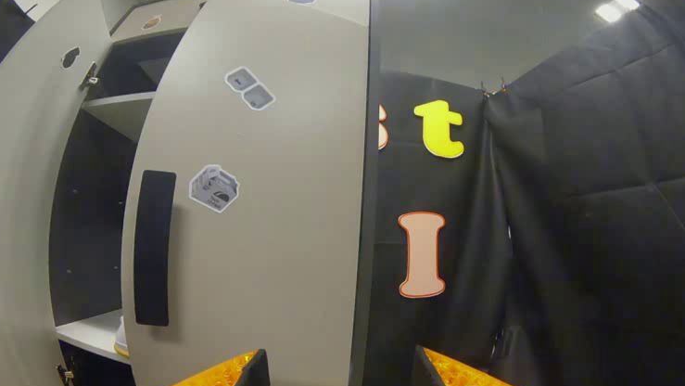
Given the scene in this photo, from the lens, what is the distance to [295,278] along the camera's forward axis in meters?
0.280

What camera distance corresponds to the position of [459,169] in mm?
1028

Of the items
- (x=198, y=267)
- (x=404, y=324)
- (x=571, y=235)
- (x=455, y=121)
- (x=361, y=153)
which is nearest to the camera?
(x=198, y=267)

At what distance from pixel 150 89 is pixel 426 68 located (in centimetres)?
107.1

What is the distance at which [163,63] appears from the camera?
503mm

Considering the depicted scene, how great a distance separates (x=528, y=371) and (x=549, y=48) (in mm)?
1352

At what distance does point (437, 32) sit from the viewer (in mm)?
1100

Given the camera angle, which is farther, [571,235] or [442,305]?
[442,305]

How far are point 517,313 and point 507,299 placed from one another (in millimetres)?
74

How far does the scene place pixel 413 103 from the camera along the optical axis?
3.583ft

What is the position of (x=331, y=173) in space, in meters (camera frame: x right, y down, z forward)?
(-0.012, -0.024, 0.319)

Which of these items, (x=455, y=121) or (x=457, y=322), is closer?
(x=457, y=322)

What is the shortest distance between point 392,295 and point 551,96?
2.992 feet

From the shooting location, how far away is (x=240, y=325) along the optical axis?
0.246 m

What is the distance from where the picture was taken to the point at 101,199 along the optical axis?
0.447 metres

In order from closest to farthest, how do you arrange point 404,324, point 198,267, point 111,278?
point 198,267 → point 111,278 → point 404,324

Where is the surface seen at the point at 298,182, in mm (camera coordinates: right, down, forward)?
(-46, -13, 302)

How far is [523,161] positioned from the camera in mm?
863

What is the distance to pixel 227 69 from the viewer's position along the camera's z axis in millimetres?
293

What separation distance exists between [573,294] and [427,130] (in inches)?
31.64

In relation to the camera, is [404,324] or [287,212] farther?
[404,324]

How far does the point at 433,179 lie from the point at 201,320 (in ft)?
3.001

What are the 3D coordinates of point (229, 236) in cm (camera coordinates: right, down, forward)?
(-10.7, 4.4, 26.3)
